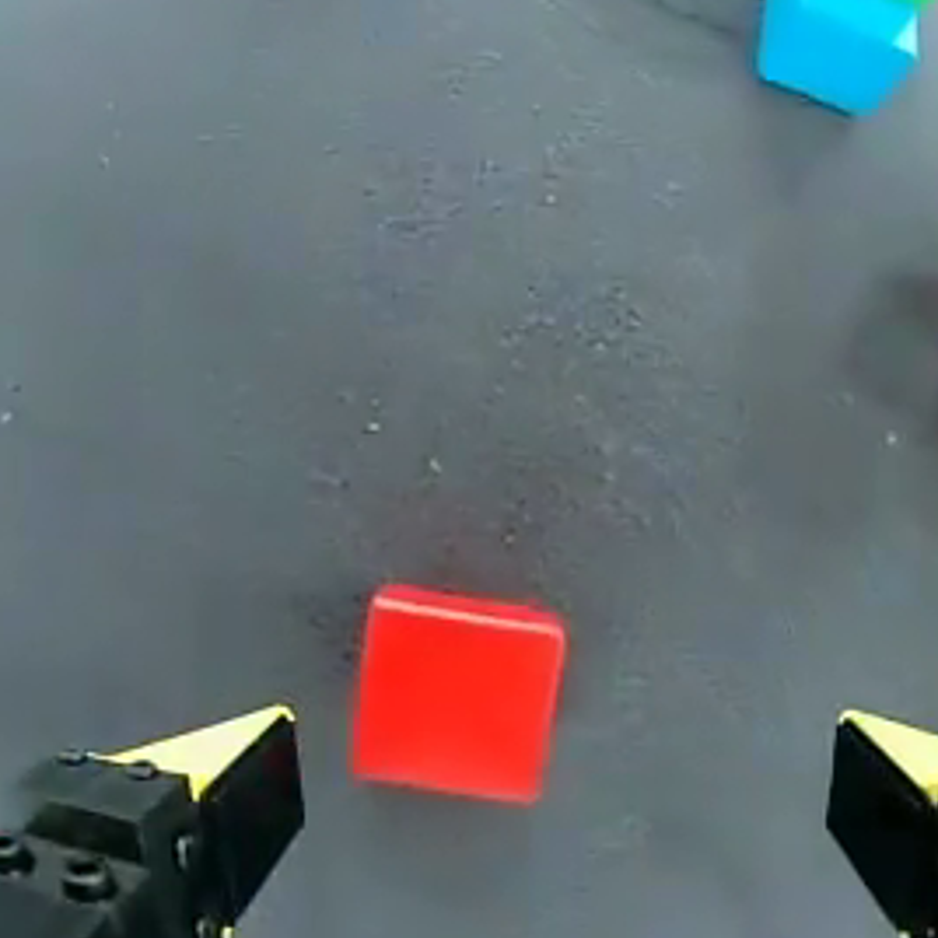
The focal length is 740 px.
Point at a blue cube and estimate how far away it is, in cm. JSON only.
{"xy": [834, 36], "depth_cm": 13.7}
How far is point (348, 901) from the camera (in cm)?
13.0
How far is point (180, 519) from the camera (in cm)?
13.2
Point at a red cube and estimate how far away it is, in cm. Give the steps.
Position in the image: (463, 673)
Opposite edges: (362, 678), (555, 711)
Span in pixels = √((555 - 362)² + (711 - 678)²) = 196 px
Physical span ≈ 3.1 cm
Depth = focal length × physical span / span in pixels = 740 × 3.1 / 196 = 11.7 cm
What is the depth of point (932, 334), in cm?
16.0
